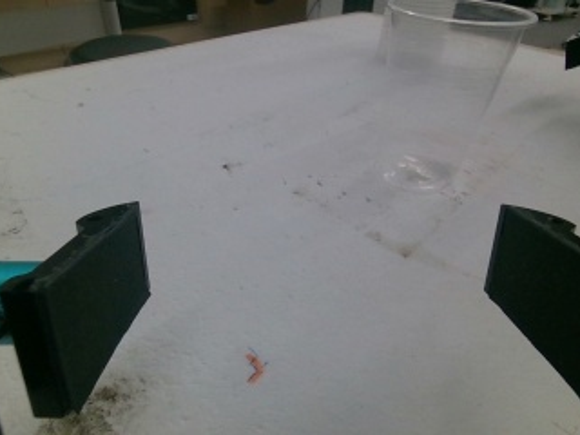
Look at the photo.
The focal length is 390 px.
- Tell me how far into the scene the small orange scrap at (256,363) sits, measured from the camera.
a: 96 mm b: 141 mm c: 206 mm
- b
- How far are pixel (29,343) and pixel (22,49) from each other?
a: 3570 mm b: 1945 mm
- b
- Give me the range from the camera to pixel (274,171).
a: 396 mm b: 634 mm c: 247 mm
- c
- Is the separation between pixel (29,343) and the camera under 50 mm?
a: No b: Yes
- a
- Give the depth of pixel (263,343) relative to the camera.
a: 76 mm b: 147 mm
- b
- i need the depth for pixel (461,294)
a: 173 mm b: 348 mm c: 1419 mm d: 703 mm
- a
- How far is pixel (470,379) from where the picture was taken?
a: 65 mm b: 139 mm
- b
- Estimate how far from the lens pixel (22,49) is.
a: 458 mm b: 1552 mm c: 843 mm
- b
